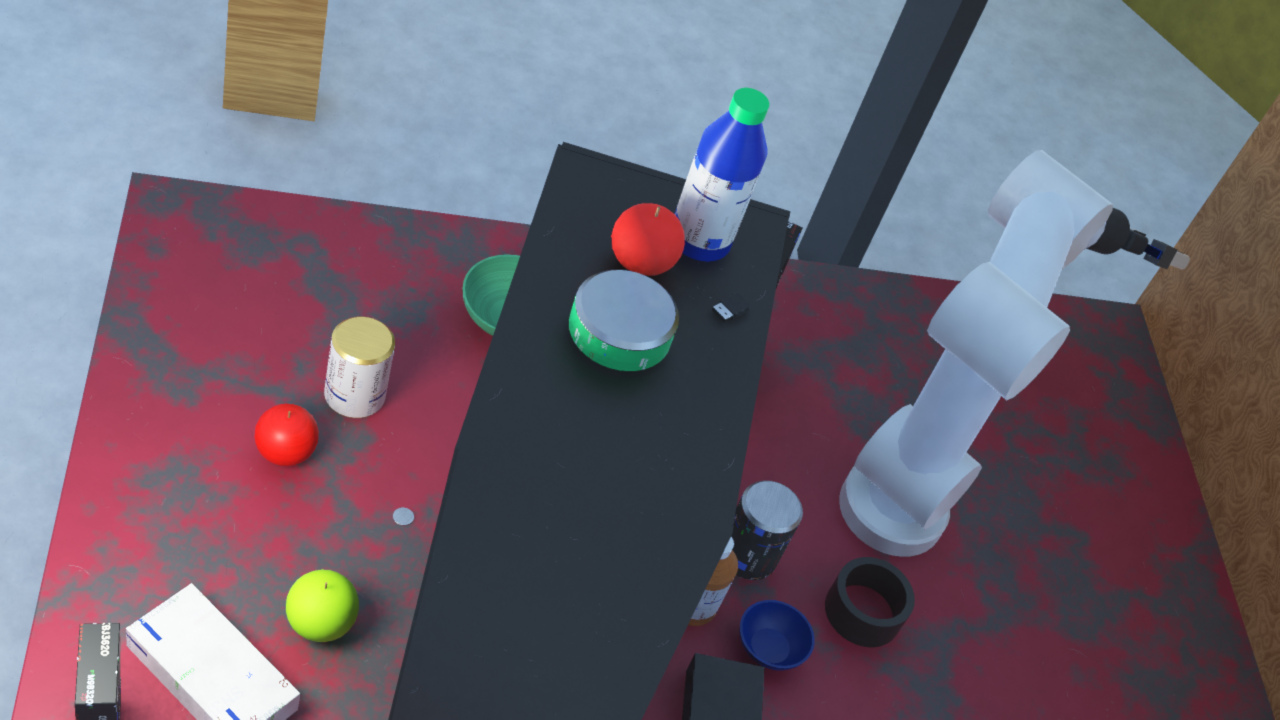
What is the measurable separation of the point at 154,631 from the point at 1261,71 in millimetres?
3181

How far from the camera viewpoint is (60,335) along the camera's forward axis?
9.102 feet

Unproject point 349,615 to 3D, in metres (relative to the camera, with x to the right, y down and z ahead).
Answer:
(-0.310, 0.273, 1.747)

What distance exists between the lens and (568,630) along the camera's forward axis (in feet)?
4.465

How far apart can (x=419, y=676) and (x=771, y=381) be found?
2.780 feet

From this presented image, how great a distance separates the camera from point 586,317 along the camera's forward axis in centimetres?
128.5

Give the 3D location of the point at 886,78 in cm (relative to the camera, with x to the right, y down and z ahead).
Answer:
(43.9, -50.2, 291.3)

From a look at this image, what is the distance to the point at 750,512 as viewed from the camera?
1.888m

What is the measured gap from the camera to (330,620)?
1.732m

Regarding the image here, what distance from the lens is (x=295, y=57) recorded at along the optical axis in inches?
122.74

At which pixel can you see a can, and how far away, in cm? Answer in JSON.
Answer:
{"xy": [764, 527], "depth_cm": 188.1}

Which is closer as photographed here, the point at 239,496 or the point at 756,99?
the point at 756,99

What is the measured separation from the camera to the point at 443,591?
4.438ft

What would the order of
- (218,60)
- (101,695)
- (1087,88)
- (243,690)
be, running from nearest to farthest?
(101,695) < (243,690) < (218,60) < (1087,88)

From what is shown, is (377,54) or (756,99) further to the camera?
(377,54)

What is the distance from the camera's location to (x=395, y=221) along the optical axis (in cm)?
220.5

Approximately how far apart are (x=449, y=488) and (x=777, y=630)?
0.771 m

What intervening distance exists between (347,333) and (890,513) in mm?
697
